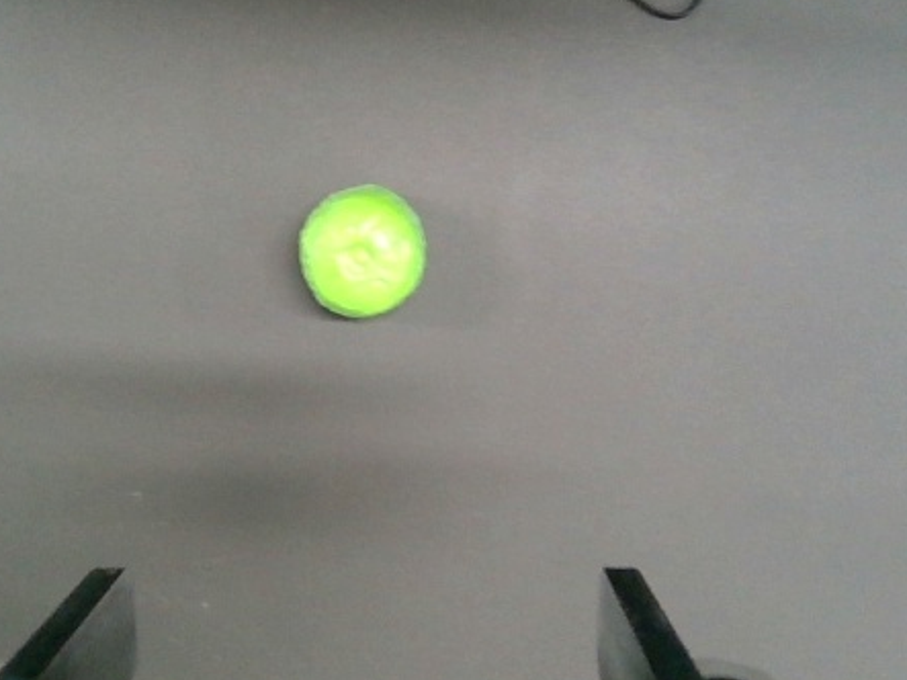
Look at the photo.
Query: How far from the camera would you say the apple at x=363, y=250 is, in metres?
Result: Around 0.416 m.
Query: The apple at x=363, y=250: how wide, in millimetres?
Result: Somewhere near 70 mm.
